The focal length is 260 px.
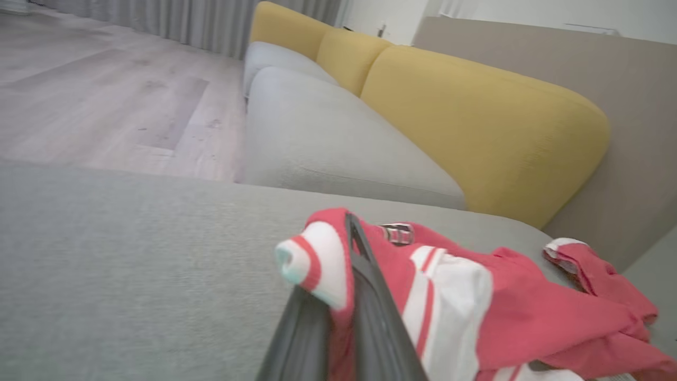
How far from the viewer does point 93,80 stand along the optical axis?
50.72 inches

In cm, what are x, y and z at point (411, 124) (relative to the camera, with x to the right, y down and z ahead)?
(30.1, -32.0, 106.9)

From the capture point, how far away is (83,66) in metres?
1.39

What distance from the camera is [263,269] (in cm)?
21.7

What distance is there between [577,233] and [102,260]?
3.567ft

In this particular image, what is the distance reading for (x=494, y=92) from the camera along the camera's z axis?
30.02 inches

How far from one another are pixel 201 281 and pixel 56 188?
0.581 ft

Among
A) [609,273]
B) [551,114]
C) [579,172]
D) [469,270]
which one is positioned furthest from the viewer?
[579,172]

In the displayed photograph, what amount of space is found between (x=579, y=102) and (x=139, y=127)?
1510mm

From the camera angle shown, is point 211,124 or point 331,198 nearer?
point 331,198

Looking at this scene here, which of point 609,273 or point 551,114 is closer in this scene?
point 609,273

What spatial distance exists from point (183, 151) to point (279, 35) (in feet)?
6.01

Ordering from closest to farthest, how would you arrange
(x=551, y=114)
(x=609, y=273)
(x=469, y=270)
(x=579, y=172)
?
(x=469, y=270)
(x=609, y=273)
(x=551, y=114)
(x=579, y=172)

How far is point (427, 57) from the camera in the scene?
1.10 m

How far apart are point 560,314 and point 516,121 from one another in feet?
2.03

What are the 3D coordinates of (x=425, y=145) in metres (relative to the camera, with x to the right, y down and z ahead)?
(0.326, -0.213, 0.969)

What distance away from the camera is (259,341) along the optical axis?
16.8 centimetres

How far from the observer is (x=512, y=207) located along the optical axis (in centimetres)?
72.1

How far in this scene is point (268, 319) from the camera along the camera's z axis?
182 millimetres

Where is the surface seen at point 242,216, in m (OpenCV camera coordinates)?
(-0.100, 0.015, 0.270)

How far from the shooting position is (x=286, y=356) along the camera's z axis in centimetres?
6.0

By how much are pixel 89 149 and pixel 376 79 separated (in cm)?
129.5

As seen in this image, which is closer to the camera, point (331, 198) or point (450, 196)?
point (331, 198)
